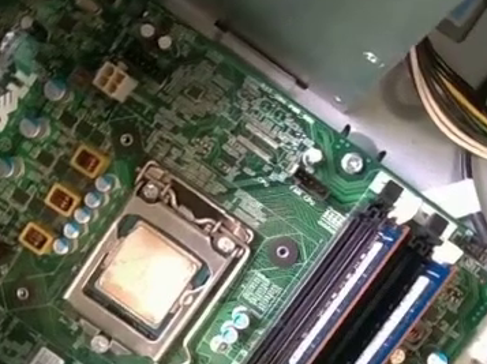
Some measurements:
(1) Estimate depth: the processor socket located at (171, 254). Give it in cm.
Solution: 20.9 centimeters
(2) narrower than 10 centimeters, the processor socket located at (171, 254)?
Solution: Yes
